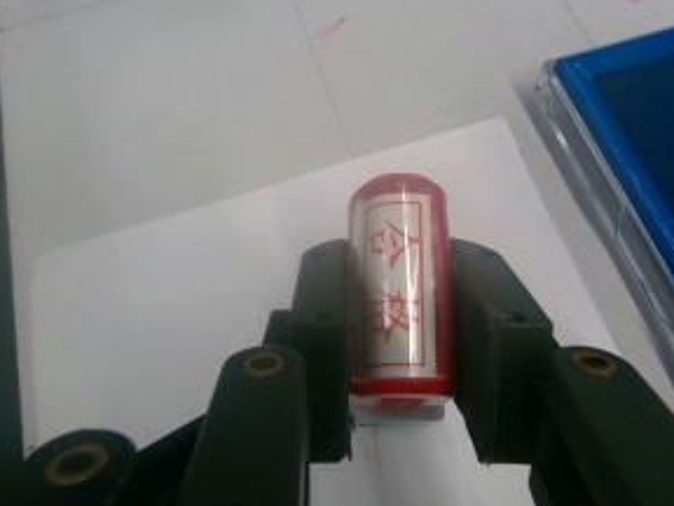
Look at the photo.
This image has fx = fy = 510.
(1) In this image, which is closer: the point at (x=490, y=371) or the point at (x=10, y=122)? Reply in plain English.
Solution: The point at (x=490, y=371) is nearer the lens.
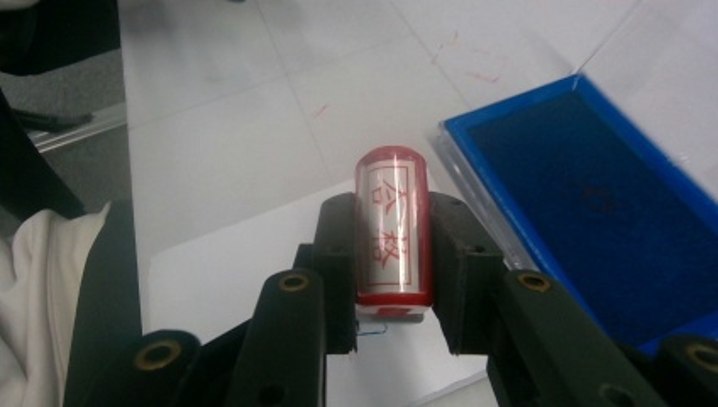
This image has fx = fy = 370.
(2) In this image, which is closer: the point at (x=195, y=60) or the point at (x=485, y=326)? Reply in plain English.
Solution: The point at (x=485, y=326) is nearer the lens.
